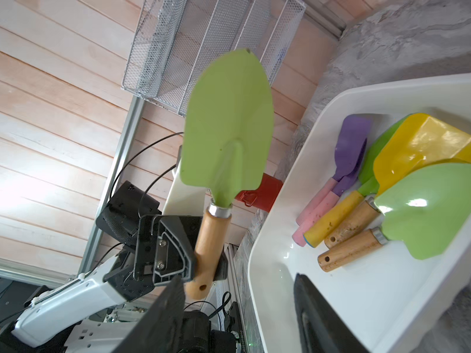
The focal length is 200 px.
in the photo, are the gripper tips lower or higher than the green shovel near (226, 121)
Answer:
Lower
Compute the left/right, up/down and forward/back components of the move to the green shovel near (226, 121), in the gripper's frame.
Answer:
Left by 0.011 m; up by 0.059 m; forward by 0.065 m
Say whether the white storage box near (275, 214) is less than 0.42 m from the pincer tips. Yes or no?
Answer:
Yes
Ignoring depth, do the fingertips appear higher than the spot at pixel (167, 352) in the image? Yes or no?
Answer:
Yes
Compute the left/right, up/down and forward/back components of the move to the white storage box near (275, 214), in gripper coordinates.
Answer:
Right by 0.063 m; down by 0.143 m; forward by 0.242 m
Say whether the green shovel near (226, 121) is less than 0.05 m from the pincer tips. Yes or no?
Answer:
No
